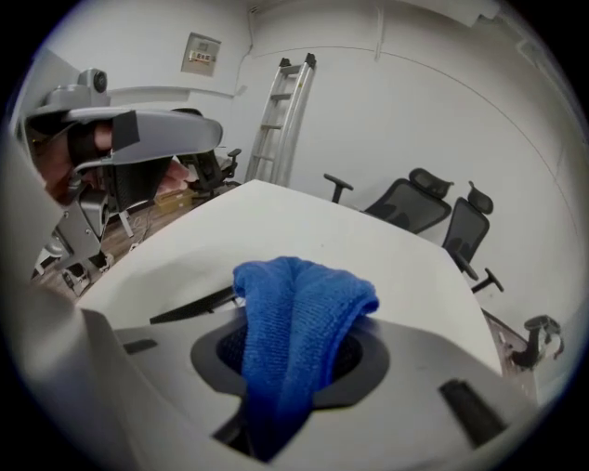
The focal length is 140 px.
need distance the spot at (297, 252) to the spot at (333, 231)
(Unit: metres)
Straight line: 0.12 m.
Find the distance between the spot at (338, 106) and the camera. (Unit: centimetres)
It's roughly 111 cm from the lens.
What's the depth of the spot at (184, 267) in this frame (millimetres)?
Approximately 168 mm.
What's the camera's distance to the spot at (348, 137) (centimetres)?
The depth is 124 cm.
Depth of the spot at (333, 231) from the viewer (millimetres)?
Somewhere near 313 mm.
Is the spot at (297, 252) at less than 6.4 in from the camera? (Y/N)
N
